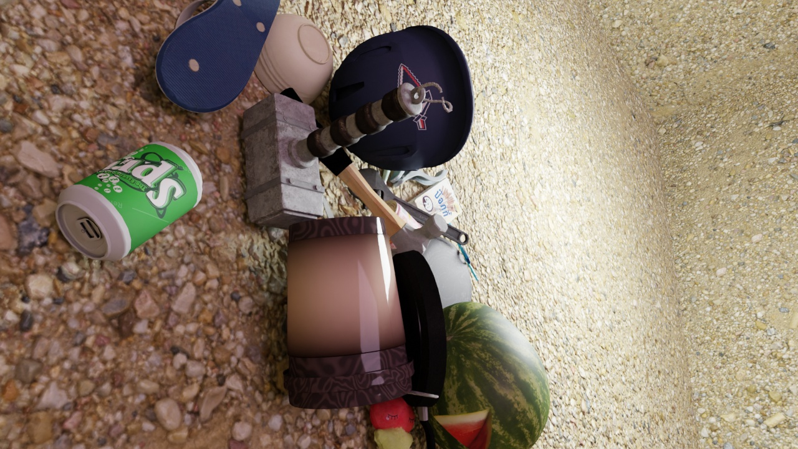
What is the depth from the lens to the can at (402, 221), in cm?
97.7
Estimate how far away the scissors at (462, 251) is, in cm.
115.7
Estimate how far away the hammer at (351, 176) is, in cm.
89.4
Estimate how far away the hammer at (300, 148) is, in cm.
73.8
